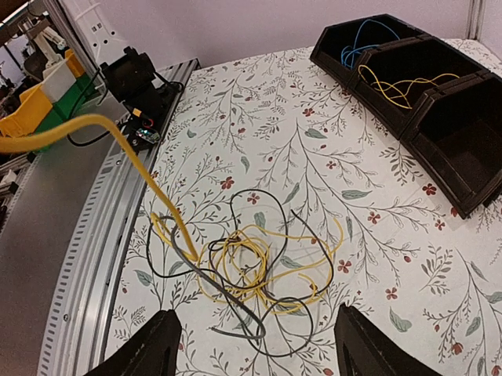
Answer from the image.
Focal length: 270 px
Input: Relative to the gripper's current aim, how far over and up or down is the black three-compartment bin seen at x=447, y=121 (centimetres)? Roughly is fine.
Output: 24 right, 5 up
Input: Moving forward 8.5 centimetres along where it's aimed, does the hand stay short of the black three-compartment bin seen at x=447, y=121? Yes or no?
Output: yes
